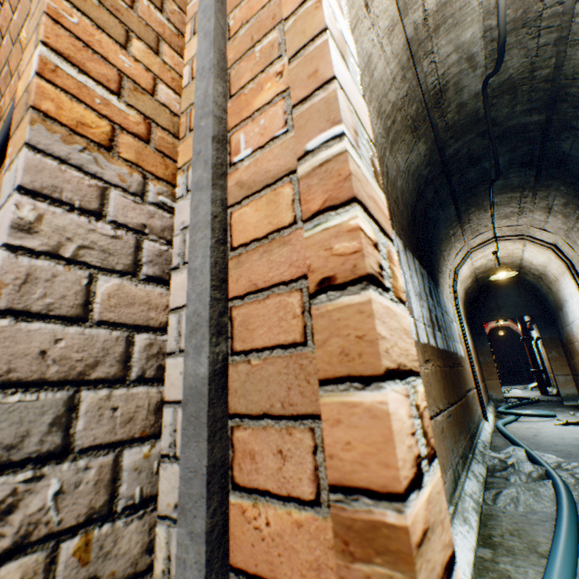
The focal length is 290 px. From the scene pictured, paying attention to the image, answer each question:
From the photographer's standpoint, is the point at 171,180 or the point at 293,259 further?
the point at 171,180

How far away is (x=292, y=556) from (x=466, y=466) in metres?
2.61

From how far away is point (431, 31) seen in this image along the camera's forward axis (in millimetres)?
1901

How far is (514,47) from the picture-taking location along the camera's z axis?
2.07m

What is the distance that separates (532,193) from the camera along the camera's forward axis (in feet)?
12.0

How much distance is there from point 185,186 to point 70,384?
0.45 m

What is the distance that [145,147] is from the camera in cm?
64

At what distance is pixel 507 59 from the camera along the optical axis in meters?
2.15

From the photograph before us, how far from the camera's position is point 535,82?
7.52ft

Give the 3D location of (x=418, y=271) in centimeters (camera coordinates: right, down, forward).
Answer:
(120, -16, 268)

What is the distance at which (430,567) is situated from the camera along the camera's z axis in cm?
29

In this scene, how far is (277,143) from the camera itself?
0.54 metres

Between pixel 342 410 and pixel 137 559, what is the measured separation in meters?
0.42

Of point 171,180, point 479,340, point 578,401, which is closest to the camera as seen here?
point 171,180

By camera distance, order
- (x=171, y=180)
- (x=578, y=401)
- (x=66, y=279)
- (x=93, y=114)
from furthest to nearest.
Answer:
(x=578, y=401) → (x=171, y=180) → (x=93, y=114) → (x=66, y=279)

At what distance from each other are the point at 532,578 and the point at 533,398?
855 cm

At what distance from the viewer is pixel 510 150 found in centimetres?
305

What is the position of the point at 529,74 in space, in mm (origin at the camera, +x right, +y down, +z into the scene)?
(1859, -1663, 2240)

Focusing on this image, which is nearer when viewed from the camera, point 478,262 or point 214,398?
point 214,398

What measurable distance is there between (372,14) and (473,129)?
1702mm

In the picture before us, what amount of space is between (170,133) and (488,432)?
4979 millimetres

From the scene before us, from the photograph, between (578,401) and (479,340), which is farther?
(479,340)

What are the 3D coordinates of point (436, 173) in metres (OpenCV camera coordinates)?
(1.56, -1.23, 3.07)
